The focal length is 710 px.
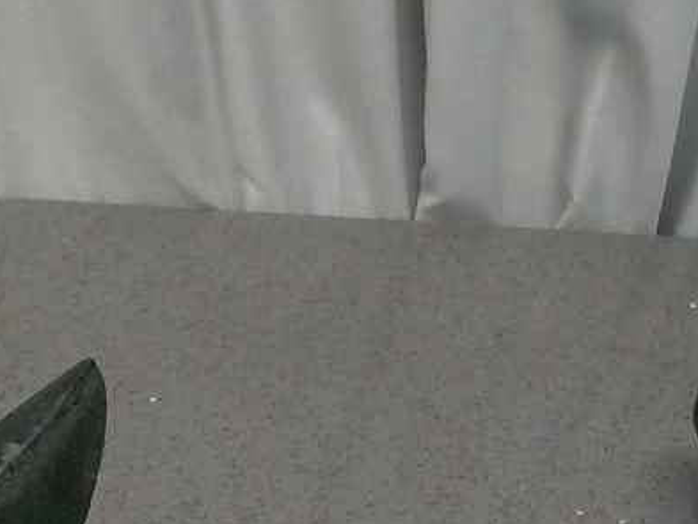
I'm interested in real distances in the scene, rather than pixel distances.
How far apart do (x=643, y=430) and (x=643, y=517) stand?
71 mm

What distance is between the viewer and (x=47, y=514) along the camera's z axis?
0.262 feet

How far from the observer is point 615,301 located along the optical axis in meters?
0.593

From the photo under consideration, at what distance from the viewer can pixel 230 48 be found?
0.564m

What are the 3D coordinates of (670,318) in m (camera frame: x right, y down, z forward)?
(0.260, 0.046, 0.578)

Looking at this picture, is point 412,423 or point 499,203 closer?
point 412,423

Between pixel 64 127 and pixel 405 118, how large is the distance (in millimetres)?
298

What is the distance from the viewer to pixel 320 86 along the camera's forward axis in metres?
0.591

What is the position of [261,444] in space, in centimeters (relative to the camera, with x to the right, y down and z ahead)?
(-5.4, 11.3, 43.9)

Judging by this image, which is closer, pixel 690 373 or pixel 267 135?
pixel 690 373

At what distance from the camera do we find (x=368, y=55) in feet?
1.870

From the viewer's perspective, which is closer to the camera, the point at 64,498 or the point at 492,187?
the point at 64,498

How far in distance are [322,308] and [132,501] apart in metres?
0.213

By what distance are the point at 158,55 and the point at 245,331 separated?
24.0cm

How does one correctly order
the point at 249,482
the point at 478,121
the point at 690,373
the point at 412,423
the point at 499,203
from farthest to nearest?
the point at 499,203
the point at 478,121
the point at 690,373
the point at 412,423
the point at 249,482

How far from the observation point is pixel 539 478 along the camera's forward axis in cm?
43.4

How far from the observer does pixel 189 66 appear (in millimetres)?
583

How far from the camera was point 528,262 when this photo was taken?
634 mm

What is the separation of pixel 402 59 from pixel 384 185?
0.385 feet

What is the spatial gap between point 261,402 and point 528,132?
0.331m

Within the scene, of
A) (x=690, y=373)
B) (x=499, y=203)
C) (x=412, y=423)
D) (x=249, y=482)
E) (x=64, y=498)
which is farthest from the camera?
(x=499, y=203)

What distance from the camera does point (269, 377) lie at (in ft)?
1.601

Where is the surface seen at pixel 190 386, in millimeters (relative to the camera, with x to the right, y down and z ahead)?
(-107, 84, 476)
